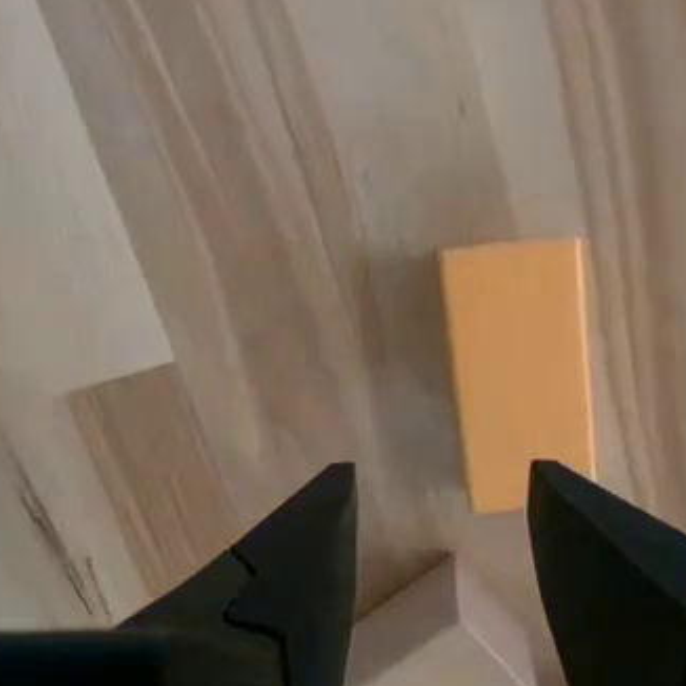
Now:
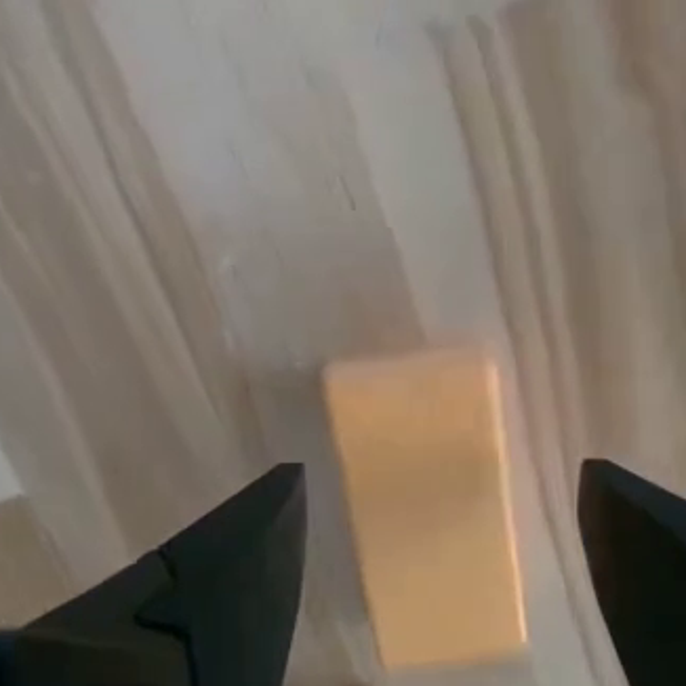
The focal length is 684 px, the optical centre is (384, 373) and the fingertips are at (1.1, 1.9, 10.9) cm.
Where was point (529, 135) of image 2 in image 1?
[610, 57]
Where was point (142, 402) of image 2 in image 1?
[280, 284]
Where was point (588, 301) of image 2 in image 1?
[654, 203]
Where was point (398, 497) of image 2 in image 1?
[498, 360]
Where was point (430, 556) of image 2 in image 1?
[521, 412]
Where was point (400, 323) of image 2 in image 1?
[498, 216]
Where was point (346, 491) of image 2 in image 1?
[452, 362]
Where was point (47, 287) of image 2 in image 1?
[213, 185]
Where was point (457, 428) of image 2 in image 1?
[548, 307]
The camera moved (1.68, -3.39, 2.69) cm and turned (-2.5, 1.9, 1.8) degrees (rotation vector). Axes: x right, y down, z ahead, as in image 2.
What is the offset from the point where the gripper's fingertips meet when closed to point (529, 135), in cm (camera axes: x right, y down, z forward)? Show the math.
Same point in image 1: (610, 57)
Lens distortion: small
With the camera's turn undone = (610, 57) rotated by (2.5, -1.9, -1.8) degrees = (579, 17)
Parallax in y = 17 - 135 = -118 px
Pixels from centre = 17 - 373 = -356 px
Depth = (focal length · move down - pixels from centre · move ahead) / parallax = (684 · (-3.39) - (-356) · 2.69) / (-118) = (-2318.76 - (-957.64)) / (-118) = -1361.12 / (-118) = 11.5 cm
Right of the camera = (x - centre x) · depth / focal length = (529 - 384) · 11.5 / 684 = 2.4 cm
Down from the camera = (y - centre y) · depth / focal length = (135 - 373) · 11.5 / 684 = -4.0 cm
Offset = (right, down, depth) - fingertips = (2.4, -4.0, 11.5) - (1.1, 1.9, 10.9) = (1.3, -5.9, 0.6) cm
Between the fingers? no
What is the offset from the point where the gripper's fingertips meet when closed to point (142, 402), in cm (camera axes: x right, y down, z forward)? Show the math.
Same point in image 1: (280, 284)
Lens distortion: small
With the camera's turn undone = (280, 284) rotated by (2.5, -1.9, -1.8) degrees = (253, 257)
Parallax in y = 257 - 402 = -145 px
Pixels from centre = 257 - 373 = -116 px
Depth = (focal length · move down - pixels from centre · move ahead) / parallax = (684 · (-3.39) - (-116) · 2.69) / (-145) = (-2318.76 - (-312.04)) / (-145) = -2006.72 / (-145) = 13.8 cm
Right of the camera = (x - centre x) · depth / focal length = (142 - 384) · 13.8 / 684 = -4.9 cm
Down from the camera = (y - centre y) · depth / focal length = (402 - 373) · 13.8 / 684 = 0.6 cm
Offset = (right, down, depth) - fingertips = (-4.9, 0.6, 13.8) - (1.1, 1.9, 10.9) = (-6.0, -1.3, 2.9) cm
Between the fingers? no
